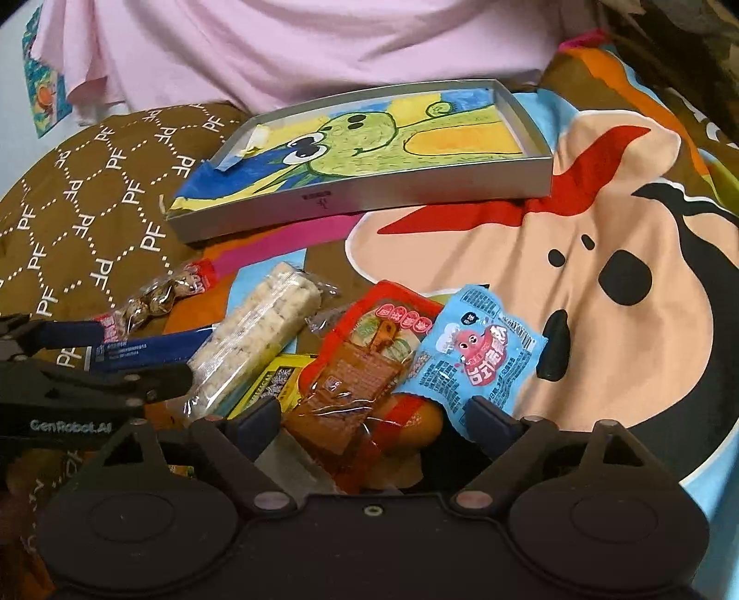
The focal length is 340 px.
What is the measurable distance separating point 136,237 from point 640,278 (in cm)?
43.9

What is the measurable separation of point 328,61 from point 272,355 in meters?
0.426

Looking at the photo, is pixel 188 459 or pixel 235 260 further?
pixel 235 260

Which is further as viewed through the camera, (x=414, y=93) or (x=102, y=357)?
(x=414, y=93)

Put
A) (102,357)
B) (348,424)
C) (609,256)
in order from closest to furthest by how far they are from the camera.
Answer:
(348,424) < (609,256) < (102,357)

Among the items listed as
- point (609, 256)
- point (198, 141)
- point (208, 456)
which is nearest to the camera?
point (208, 456)

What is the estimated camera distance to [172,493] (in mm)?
51

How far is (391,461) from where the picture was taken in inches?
6.15

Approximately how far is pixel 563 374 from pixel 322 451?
0.442 ft

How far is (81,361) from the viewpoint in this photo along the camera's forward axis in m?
0.242

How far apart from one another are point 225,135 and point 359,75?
0.203 m

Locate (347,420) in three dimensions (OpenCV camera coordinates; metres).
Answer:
(-0.012, 0.047, 0.152)

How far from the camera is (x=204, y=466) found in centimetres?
6.6

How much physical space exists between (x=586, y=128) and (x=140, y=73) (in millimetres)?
647

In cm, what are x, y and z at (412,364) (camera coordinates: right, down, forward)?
(2.0, 2.4, 17.6)

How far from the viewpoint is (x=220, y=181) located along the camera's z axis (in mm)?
360

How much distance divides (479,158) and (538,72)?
267mm

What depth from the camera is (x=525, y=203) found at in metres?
0.242

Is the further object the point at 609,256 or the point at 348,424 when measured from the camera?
the point at 609,256

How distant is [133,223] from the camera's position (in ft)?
1.003

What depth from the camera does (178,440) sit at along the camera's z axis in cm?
7.4

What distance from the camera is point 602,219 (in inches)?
8.35

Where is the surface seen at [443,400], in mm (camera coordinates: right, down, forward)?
(32, 38, 152)
